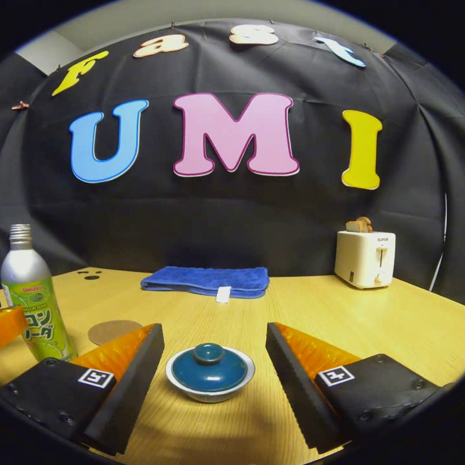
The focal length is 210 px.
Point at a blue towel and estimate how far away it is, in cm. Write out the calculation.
Position in the image: (174, 278)
Edges: (141, 281), (269, 283)
Apparent size = sqrt((269 - 141)^2 + (283 - 281)^2) = 128 px
Real size ≈ 36.6 cm
Distance from the camera = focal length * real size / apparent size = 210 * 36.6 / 128 = 60.0 cm
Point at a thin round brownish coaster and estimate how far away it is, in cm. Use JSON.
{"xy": [107, 330], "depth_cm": 28.8}
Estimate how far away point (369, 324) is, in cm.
26.6
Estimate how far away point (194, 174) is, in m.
0.60
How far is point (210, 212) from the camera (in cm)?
63.8
